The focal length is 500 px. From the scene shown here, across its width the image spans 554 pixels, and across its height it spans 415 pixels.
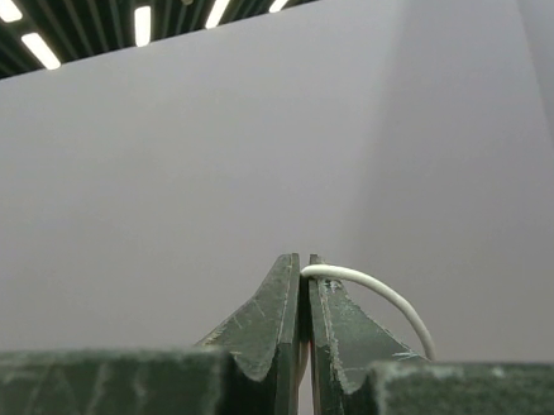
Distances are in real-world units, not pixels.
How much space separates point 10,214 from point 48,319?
15.0 cm

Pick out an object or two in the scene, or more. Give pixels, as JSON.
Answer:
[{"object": "white cable", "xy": [383, 289]}]

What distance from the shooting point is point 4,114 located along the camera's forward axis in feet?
2.18

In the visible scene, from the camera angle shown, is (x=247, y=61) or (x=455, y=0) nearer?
(x=247, y=61)

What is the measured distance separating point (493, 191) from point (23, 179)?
74.5cm

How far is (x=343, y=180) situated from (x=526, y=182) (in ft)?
1.19

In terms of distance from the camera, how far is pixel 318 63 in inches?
30.18

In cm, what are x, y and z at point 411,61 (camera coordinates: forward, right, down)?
(80.7, 22.3, -24.1)

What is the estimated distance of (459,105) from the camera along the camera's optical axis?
0.83 m

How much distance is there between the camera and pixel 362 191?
0.80 m

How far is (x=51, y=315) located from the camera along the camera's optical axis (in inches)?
27.33

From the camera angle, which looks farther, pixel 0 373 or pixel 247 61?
pixel 247 61

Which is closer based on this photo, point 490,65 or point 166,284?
point 166,284

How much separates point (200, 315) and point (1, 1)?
2895mm

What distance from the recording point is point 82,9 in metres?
3.26

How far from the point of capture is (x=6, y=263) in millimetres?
677

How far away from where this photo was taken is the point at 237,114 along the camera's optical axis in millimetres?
740

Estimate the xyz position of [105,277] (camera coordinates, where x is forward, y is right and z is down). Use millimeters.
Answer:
(709, -238, 98)
